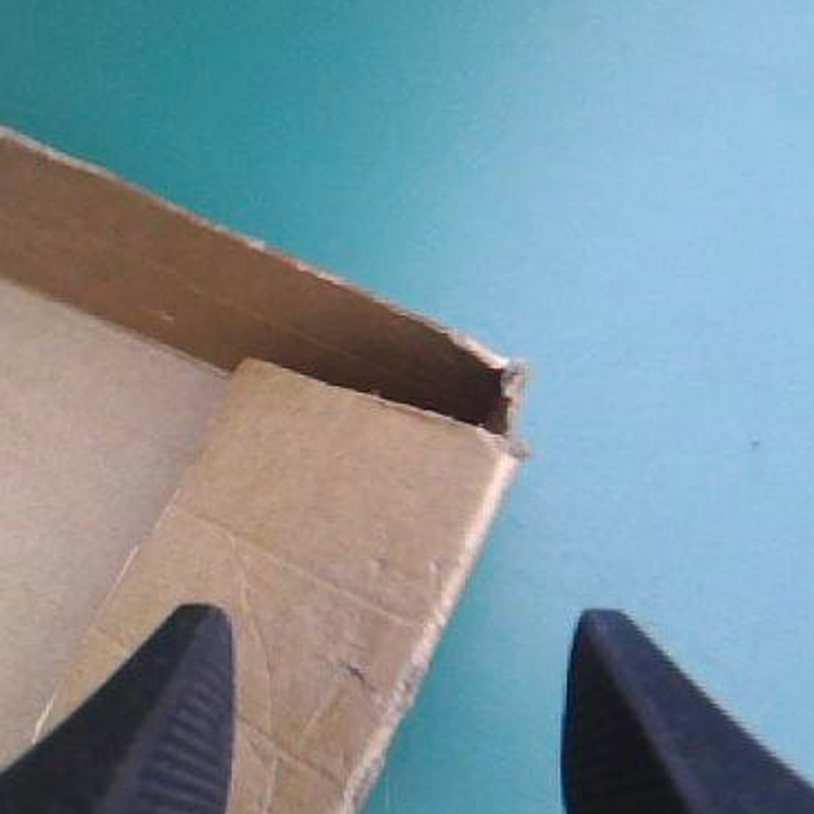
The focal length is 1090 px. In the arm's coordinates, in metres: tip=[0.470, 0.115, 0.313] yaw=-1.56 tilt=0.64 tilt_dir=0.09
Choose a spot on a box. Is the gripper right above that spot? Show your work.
Box: at (14, 411)
Where the gripper would land: (425, 701)
Offset right in the image ≈ -0.126 m
Offset up in the image ≈ 0.082 m
Image right, in the arm's axes = (cos(yaw), sin(yaw)) = (cos(-1.56), sin(-1.56)) = (0.011, -1.000)
Image up, in the arm's axes = (-sin(yaw), cos(yaw)) = (1.000, 0.011)
Move = offset right * image right + offset up * image up = -0.126 * (0.011, -1.000) + 0.082 * (1.000, 0.011) = (0.081, 0.127) m
Goal = tip + move = (0.470, 0.115) + (0.081, 0.127) = (0.551, 0.242) m
Length of the move = sqrt(0.081^2 + 0.127^2) = 0.151 m
Lined up (within 0.02 m)? 0.151 >= 0.02, so no
